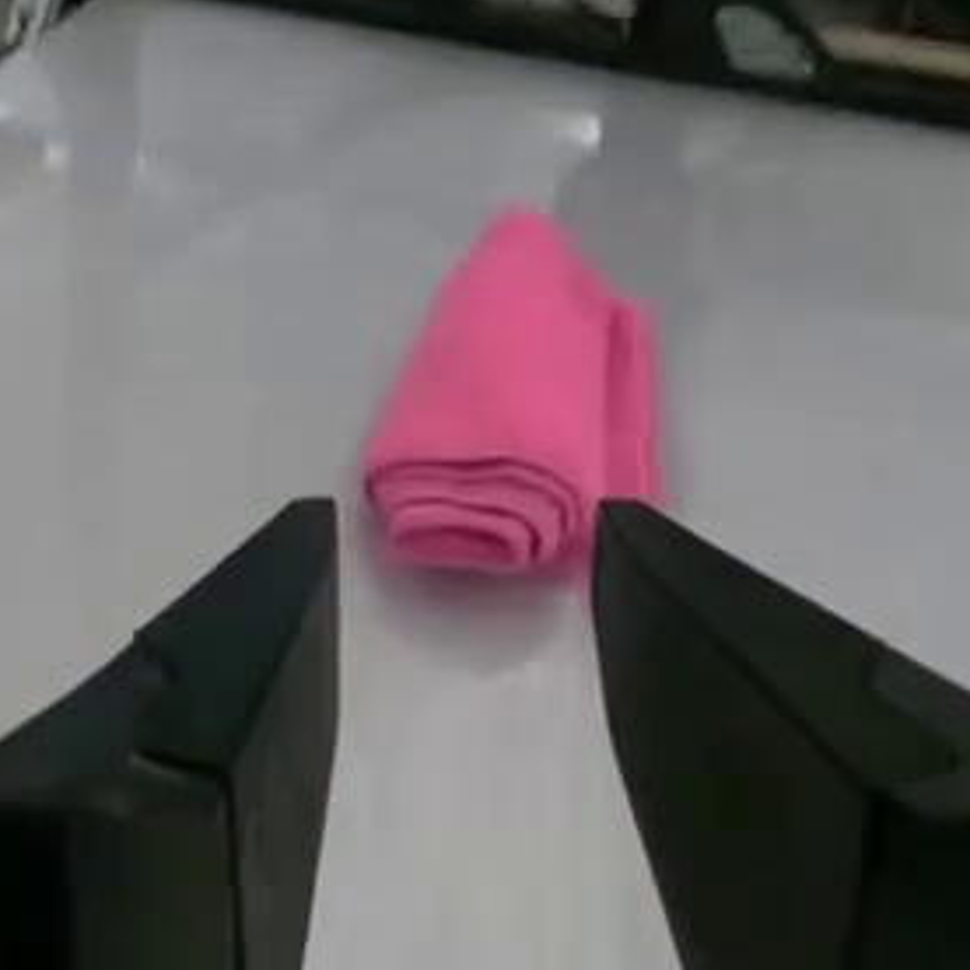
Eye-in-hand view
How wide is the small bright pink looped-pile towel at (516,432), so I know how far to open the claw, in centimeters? approx. 8.9 centimeters
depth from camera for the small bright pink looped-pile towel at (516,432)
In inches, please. approx. 12.5 inches
